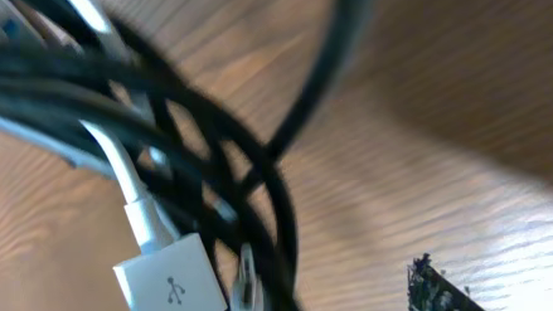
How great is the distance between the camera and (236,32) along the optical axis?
210 mm

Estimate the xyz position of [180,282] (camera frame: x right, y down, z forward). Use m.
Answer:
(-0.018, 0.024, 0.076)

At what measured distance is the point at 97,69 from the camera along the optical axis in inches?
3.51

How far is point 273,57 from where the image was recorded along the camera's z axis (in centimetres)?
19.5

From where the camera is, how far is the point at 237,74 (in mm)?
212

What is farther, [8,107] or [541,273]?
[541,273]

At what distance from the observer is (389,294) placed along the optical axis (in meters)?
0.165

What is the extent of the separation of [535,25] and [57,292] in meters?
0.449

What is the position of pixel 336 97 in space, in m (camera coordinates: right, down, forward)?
(0.026, -0.025, 0.173)

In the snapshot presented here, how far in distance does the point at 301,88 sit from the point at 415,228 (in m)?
0.078

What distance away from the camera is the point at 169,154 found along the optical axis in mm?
92

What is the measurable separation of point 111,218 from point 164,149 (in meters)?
0.254

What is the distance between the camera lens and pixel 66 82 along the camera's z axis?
0.087m

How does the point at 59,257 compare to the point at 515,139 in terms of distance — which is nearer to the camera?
the point at 515,139

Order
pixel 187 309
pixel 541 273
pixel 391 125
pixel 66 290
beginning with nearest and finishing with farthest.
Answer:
pixel 187 309 → pixel 541 273 → pixel 391 125 → pixel 66 290

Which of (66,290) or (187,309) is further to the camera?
(66,290)

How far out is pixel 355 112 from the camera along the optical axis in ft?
0.550

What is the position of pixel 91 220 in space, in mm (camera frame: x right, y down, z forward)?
(-152, 54, 343)

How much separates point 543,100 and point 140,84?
0.117m

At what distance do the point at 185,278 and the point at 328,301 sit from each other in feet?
0.410

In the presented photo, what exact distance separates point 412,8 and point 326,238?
10.2cm

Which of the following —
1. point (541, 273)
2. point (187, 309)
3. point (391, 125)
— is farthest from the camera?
point (391, 125)

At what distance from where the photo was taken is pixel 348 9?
0.166 metres
